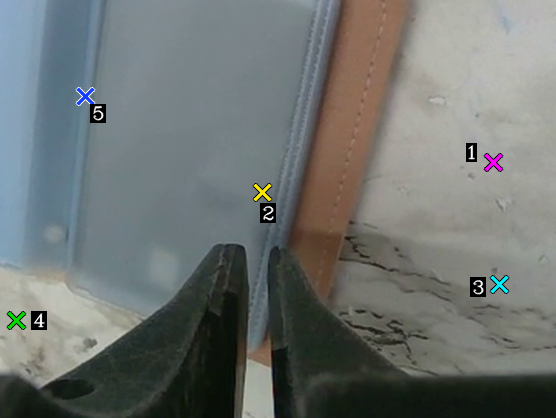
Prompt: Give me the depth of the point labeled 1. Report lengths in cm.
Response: 15.3 centimetres

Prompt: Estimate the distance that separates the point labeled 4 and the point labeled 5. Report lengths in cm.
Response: 8.3 centimetres

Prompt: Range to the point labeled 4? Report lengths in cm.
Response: 21.4 centimetres

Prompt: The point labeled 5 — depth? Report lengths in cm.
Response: 17.2 centimetres

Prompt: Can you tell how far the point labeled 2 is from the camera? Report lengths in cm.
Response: 16.5 centimetres

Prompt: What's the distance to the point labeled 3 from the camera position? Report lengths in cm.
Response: 16.2 centimetres

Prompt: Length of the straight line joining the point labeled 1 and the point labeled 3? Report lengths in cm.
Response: 3.0 centimetres

